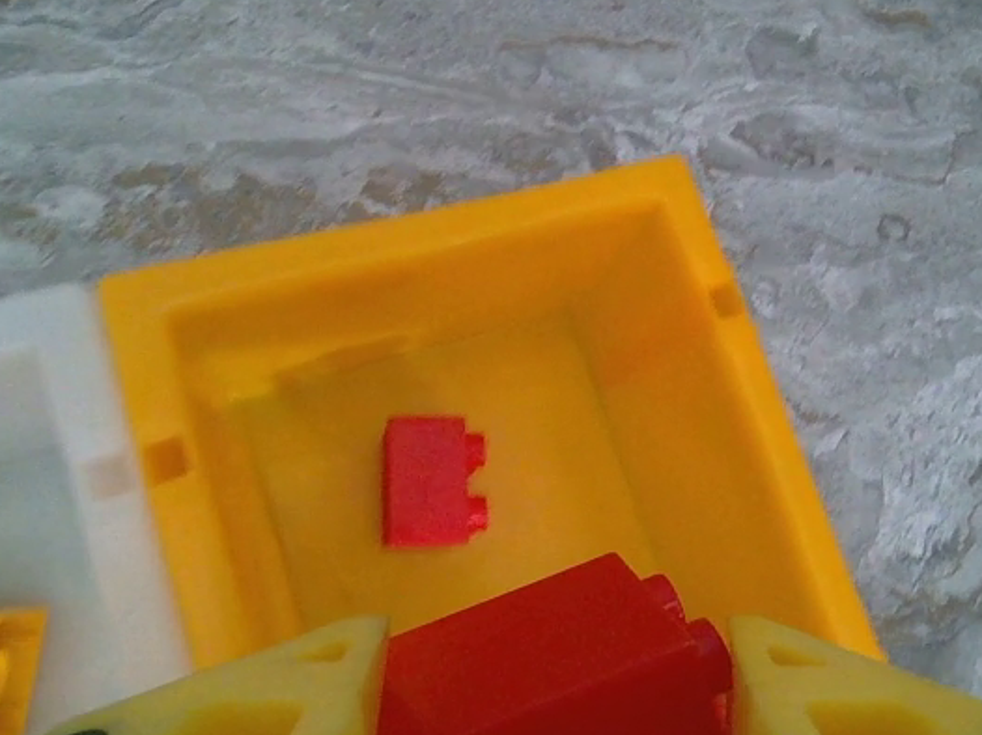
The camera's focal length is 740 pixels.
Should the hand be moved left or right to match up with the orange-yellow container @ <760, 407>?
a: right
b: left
a
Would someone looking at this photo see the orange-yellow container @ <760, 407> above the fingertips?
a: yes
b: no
a
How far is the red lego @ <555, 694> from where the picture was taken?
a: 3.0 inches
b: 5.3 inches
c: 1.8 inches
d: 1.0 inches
a
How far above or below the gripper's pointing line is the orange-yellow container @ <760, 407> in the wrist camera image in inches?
up 0.1 inches
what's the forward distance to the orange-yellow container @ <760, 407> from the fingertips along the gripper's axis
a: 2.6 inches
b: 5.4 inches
a
